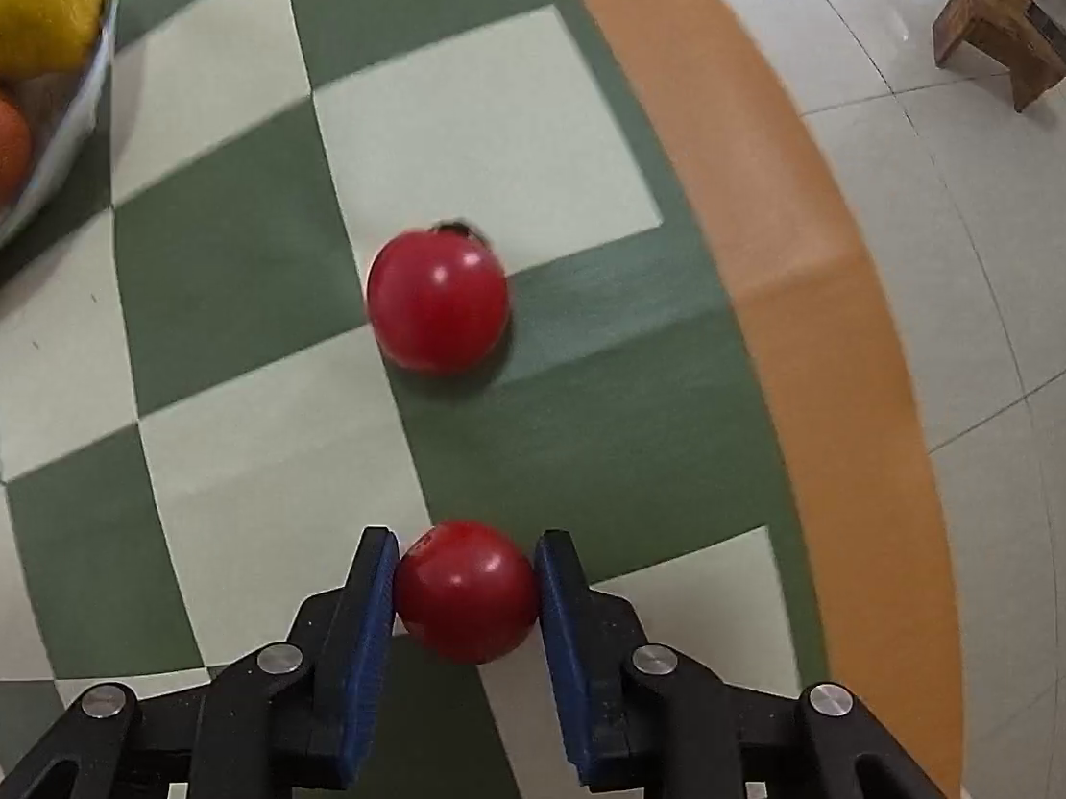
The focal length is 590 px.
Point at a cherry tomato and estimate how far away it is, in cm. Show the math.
Pixel: (466, 590)
Opposite edges: (411, 547), (523, 638)
Size in the image = √((523 - 411)² + (638 - 547)²) = 144 px
Real size ≈ 2.9 cm
Distance = focal length × real size / size in the image = 590 × 2.9 / 144 = 11.9 cm
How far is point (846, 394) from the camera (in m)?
0.121
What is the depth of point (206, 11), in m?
0.172
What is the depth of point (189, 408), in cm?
15.6
